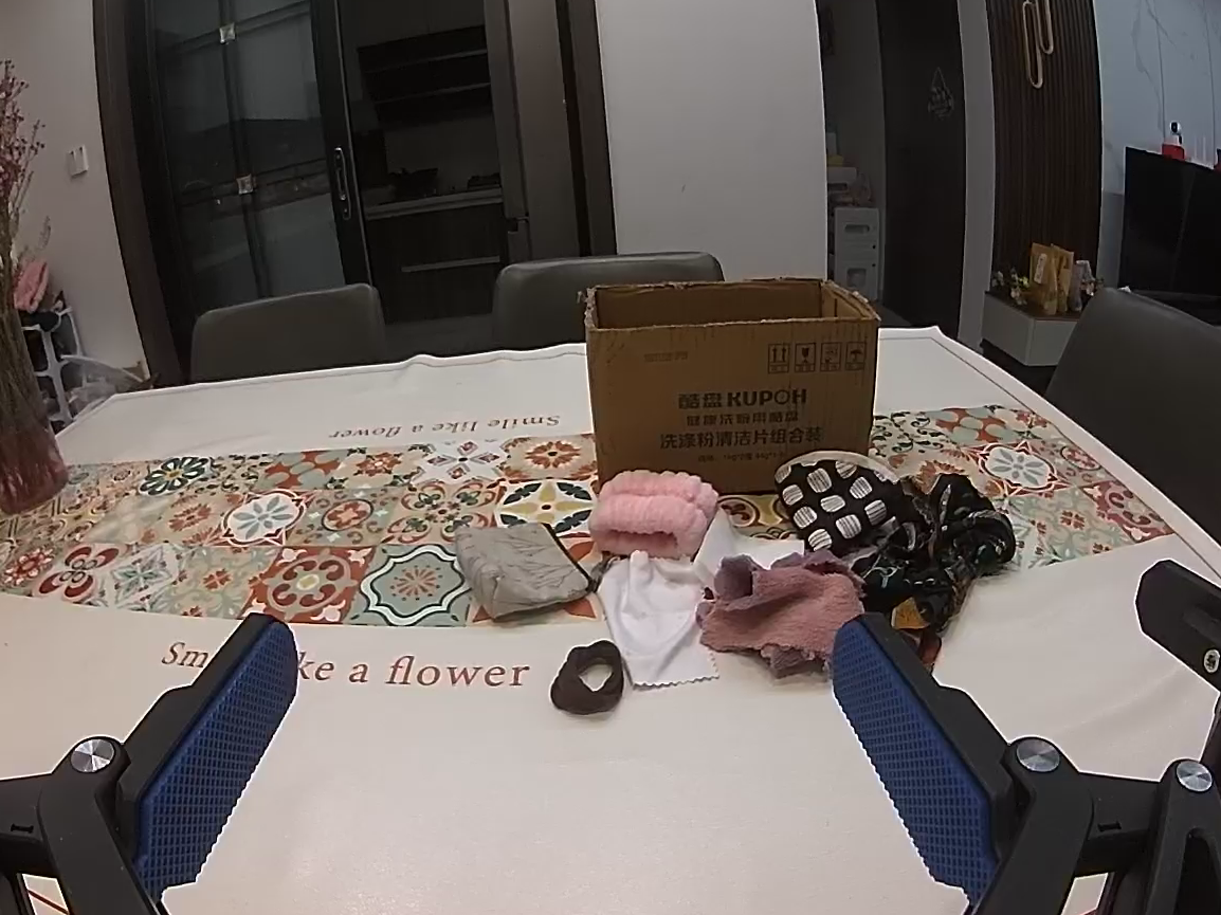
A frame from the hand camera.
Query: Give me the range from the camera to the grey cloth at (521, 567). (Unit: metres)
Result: 0.454 metres.
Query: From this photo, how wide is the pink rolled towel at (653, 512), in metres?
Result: 0.060 metres.
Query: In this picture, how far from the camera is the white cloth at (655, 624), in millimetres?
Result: 403 millimetres.
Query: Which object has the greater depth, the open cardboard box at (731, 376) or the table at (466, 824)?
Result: The open cardboard box.
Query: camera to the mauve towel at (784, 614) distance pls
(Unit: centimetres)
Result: 36.3 centimetres.
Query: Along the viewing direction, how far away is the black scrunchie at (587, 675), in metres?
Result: 0.373 metres.
